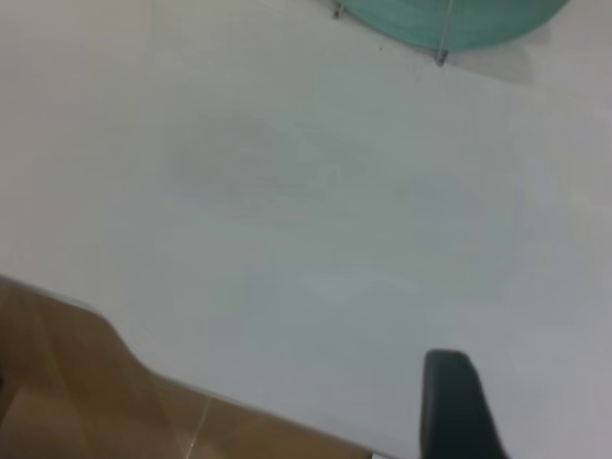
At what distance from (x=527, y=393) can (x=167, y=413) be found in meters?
1.002

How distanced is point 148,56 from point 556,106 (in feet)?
0.959

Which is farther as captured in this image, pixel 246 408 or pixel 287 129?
pixel 287 129

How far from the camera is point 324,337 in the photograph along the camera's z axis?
0.412m

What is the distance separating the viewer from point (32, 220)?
42.7 cm

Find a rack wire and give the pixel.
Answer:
[444, 45]

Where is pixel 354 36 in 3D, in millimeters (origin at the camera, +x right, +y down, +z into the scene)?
(36, -141, 493)

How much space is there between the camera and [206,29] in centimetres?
48.7

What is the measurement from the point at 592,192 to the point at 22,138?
384mm

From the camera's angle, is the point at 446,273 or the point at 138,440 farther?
the point at 138,440

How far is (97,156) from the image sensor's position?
44.6 centimetres

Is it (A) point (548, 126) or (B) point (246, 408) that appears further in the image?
(A) point (548, 126)

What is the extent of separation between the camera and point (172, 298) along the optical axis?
1.360 ft

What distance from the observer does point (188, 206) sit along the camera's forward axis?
437 mm

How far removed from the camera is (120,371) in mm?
1317

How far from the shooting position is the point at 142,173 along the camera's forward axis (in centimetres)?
44.3

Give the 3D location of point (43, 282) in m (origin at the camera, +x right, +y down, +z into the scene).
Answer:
(-0.161, 0.032, 0.414)

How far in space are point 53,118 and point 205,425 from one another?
3.102ft
